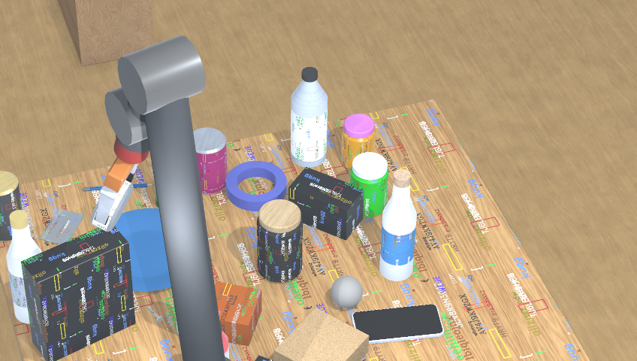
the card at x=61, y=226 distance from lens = 3.13 m
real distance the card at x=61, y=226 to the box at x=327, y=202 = 0.50 m
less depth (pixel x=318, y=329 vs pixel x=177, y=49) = Pixel x=177, y=49
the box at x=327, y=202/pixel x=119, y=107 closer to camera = Pixel x=119, y=107
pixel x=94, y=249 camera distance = 2.80 m
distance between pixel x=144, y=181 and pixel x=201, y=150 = 0.16 m
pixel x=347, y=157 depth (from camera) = 3.23 m
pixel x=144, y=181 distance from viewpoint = 3.22 m
